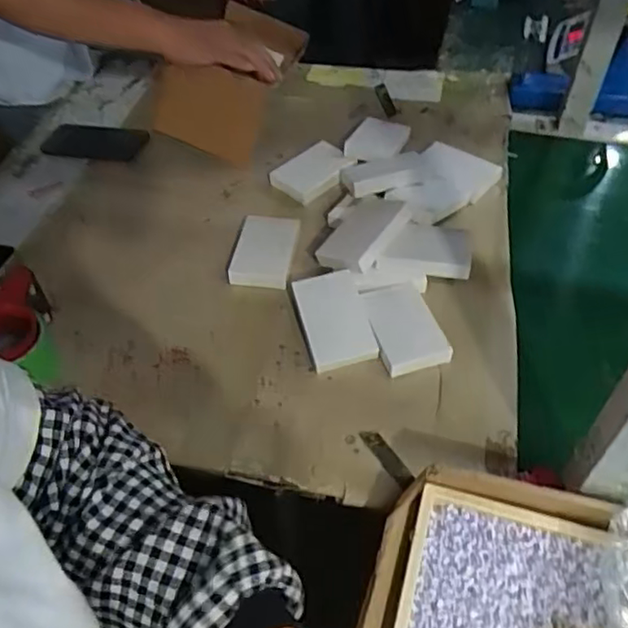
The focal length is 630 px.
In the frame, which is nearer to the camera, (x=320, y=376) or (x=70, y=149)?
(x=320, y=376)

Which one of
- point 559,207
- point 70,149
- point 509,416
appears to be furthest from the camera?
point 70,149

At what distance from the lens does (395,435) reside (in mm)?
646

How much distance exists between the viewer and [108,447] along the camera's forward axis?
0.357 meters

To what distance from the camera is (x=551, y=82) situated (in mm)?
1056

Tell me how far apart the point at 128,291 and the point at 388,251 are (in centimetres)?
33.4

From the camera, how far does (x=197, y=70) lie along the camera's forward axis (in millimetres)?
1105

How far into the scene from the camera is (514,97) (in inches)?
41.62

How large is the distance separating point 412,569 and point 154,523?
27.5 cm

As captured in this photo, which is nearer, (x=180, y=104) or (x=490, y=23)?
(x=180, y=104)

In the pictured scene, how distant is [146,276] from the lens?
32.36 inches

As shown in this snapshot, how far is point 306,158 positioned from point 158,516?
68.0cm

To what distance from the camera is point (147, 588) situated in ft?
1.033

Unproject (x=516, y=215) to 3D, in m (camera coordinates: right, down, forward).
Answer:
(0.295, -0.143, 0.920)

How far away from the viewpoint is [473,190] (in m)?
0.877

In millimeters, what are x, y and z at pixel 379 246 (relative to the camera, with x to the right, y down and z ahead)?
(78, -81, 753)

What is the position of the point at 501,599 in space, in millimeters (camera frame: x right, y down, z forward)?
(154, 234, 519)

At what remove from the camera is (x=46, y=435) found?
1.089ft

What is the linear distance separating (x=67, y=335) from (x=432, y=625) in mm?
503

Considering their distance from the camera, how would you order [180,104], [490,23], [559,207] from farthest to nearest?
[490,23]
[180,104]
[559,207]

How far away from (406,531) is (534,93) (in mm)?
801

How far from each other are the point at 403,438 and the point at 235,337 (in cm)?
22.7

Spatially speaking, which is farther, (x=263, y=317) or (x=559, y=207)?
(x=559, y=207)
